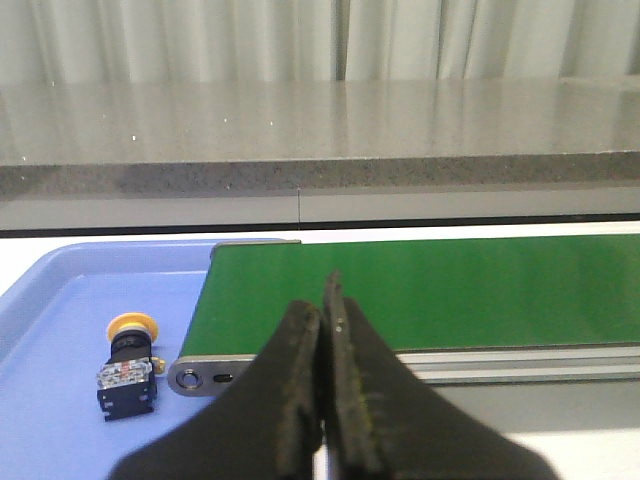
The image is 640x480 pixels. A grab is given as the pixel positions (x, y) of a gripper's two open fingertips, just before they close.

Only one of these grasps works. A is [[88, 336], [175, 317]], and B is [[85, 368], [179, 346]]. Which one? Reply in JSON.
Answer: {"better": "B", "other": "misses"}

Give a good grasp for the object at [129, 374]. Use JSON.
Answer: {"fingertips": [[109, 343], [127, 417]]}

